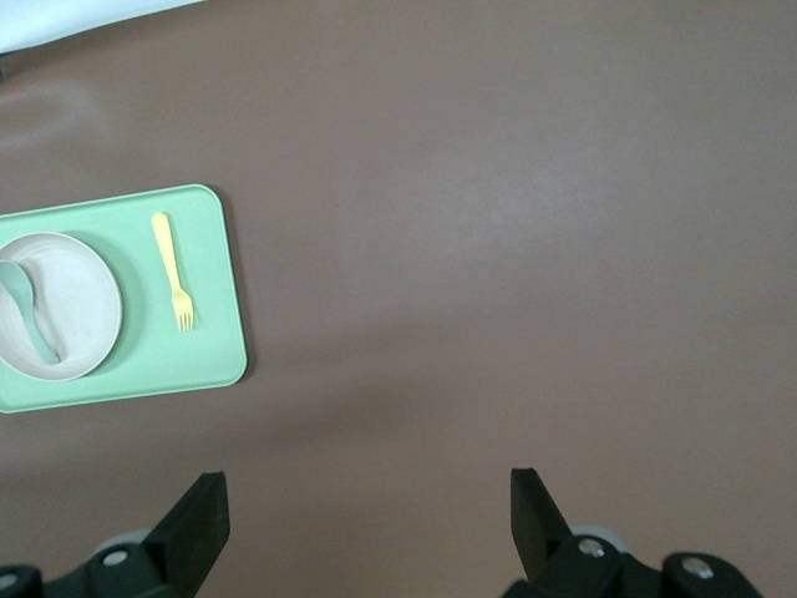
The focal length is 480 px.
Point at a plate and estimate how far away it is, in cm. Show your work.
Position in the image: (79, 299)
Opposite edges: (61, 234), (61, 380)
Apparent span = 380 − 234 = 146 px
Real span ≈ 19.4 cm
Depth = focal length × real span ÷ apparent span = 480 × 19.4 ÷ 146 = 63.8 cm
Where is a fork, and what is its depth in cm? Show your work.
Position in the image: (181, 299)
Opposite edges: (159, 214), (189, 331)
Apparent span = √((189 − 159)² + (331 − 214)²) = 121 px
Real span ≈ 15.8 cm
Depth = focal length × real span ÷ apparent span = 480 × 15.8 ÷ 121 = 62.7 cm
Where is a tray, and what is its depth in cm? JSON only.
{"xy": [153, 360], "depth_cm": 64.4}
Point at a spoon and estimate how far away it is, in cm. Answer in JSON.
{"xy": [15, 279], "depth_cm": 62.8}
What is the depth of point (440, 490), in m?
0.632
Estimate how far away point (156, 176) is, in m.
0.628
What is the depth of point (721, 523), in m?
0.608
